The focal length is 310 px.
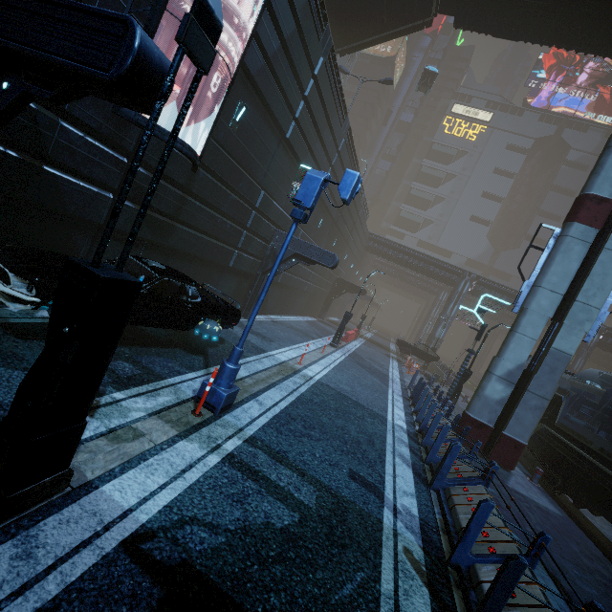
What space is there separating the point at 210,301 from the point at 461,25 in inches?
863

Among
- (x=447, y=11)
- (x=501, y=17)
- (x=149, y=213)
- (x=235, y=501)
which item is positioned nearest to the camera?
(x=235, y=501)

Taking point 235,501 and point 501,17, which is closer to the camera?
point 235,501

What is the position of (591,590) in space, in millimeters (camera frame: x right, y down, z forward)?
(5757, 5738, 6172)

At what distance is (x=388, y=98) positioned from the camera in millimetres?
70250

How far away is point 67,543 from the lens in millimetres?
2912

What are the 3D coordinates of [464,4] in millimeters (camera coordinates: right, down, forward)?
(8509, -16222, 16453)

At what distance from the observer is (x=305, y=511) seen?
4.72 meters

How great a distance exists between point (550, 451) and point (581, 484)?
2182 mm

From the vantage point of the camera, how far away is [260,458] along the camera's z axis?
546 centimetres

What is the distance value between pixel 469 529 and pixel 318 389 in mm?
6088

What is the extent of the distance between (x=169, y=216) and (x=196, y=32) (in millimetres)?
7386

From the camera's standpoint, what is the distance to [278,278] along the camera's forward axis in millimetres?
18953

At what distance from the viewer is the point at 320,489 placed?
5402 millimetres

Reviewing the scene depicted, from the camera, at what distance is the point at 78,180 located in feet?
21.9

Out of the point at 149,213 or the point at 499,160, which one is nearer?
the point at 149,213

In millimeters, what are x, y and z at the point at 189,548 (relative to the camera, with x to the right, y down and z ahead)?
(-1286, 2683, 3387)

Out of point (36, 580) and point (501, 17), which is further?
point (501, 17)

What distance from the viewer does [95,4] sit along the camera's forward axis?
5738 millimetres

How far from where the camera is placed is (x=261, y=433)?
20.5 ft

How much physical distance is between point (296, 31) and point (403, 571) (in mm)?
14856

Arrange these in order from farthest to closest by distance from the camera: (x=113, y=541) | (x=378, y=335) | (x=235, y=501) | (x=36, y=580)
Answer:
(x=378, y=335)
(x=235, y=501)
(x=113, y=541)
(x=36, y=580)

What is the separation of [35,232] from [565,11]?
23.7m
